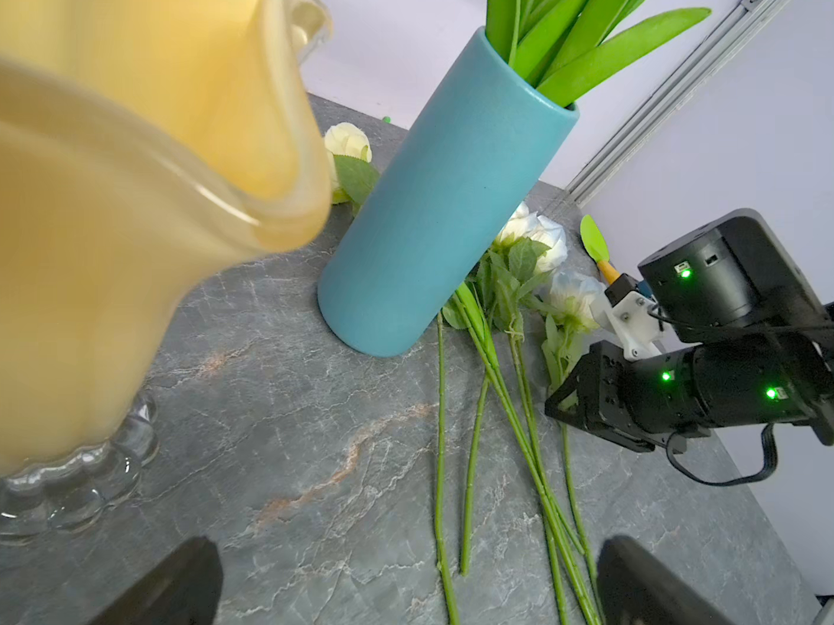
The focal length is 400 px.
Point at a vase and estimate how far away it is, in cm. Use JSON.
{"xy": [489, 131], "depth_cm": 20.7}
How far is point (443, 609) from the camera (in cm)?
26.6
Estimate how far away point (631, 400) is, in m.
0.31
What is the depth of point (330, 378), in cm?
31.2
